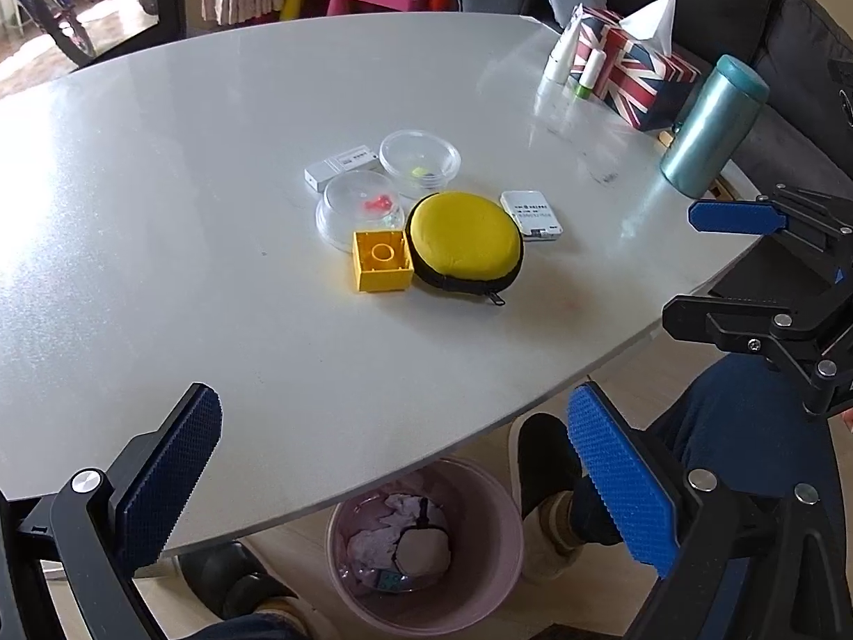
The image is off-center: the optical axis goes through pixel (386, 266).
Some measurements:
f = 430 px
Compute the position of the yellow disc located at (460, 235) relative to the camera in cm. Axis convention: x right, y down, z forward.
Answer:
4.0, -2.3, 25.9
